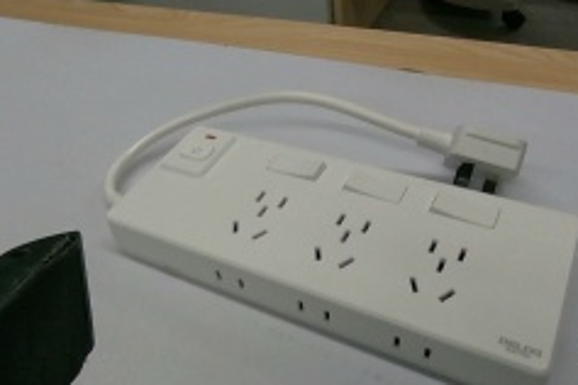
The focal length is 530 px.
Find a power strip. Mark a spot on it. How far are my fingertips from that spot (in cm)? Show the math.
Where the fingertips would meet: pixel (331, 245), depth ≈ 11.2 cm
Power strip: pixel (410, 264), depth ≈ 22.5 cm
Forward = object depth - fingertip depth = 22.5 - 11.2 = 11.3 cm
Right of the fingertips ≈ 4.3 cm
Down from the fingertips ≈ 1.5 cm
Straight-line distance = sqrt(forward^2 + right^2 + down^2) = sqrt(11.3^2 + 4.3^2 + 1.5^2) = 12.2 cm
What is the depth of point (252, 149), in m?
0.295
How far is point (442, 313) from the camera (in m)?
0.207
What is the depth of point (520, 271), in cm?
21.6
